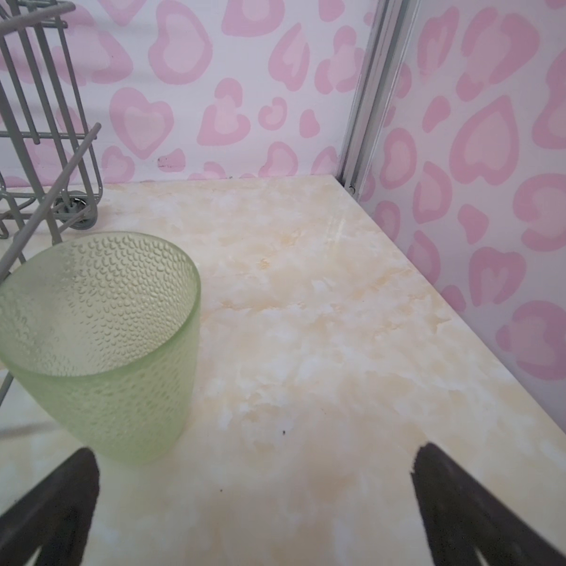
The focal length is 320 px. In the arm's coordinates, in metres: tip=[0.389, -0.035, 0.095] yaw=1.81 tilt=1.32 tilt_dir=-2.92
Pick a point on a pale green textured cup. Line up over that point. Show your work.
Pale green textured cup: at (94, 313)
Where the gripper would land: (239, 544)
Gap right in the picture: about -0.079 m
Gap up in the picture: about 0.077 m
Picture right, in the arm's axes = (cos(yaw), sin(yaw)) = (cos(1.81), sin(1.81)) = (-0.237, 0.972)
Picture up, in the arm's axes = (-sin(yaw), cos(yaw)) = (-0.972, -0.237)
Move = gap right * picture right + gap up * picture up = -0.079 * (-0.237, 0.972) + 0.077 * (-0.972, -0.237) = (-0.056, -0.095) m
Goal = tip + move = (0.389, -0.035) + (-0.056, -0.095) = (0.333, -0.130) m
Distance to move = sqrt((-0.056)^2 + (-0.095)^2) = 0.110 m
Lined up before moving (within 0.02 m)? 0.110 >= 0.02, so no
